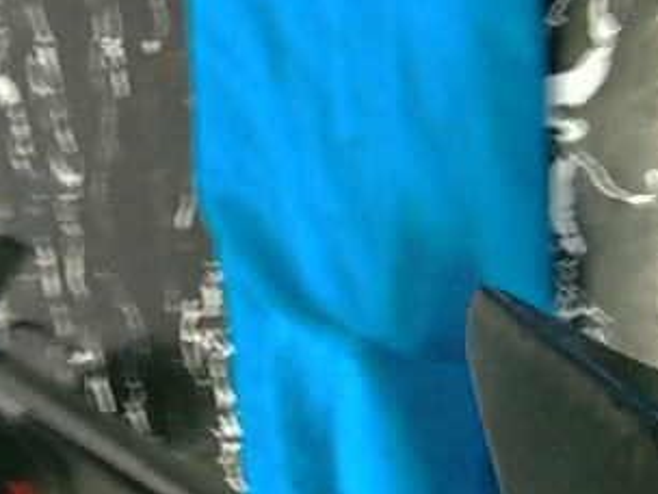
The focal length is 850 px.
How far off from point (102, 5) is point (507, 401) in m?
0.296

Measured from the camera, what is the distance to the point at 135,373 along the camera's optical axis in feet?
1.402

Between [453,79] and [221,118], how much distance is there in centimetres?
10.9

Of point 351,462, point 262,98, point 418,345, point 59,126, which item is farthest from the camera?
point 59,126

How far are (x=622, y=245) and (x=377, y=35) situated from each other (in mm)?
89

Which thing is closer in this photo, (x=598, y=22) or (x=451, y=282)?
(x=598, y=22)

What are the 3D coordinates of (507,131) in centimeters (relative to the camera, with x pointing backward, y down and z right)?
(-22.6, -3.0, 4.6)

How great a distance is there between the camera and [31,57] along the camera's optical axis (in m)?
0.429

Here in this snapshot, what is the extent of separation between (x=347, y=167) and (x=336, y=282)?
0.041m

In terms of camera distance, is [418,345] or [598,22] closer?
[598,22]

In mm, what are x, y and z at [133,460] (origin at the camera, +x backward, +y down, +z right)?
(-450, 114, -105)

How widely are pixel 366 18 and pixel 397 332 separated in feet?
0.321

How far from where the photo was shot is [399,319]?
27.2 cm

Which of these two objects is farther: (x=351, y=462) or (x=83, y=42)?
(x=83, y=42)

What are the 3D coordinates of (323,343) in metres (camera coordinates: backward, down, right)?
(-0.293, 0.033, -0.002)

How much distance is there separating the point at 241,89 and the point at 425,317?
0.346ft

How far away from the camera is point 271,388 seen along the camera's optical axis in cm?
31.8

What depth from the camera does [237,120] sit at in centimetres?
30.6

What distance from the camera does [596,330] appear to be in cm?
23.6

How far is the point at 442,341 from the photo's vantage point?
26.1cm

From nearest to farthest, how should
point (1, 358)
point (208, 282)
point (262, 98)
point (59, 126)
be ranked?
point (262, 98), point (208, 282), point (59, 126), point (1, 358)

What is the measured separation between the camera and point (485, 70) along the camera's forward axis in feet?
0.738

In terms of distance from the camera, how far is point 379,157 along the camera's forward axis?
10.30 inches
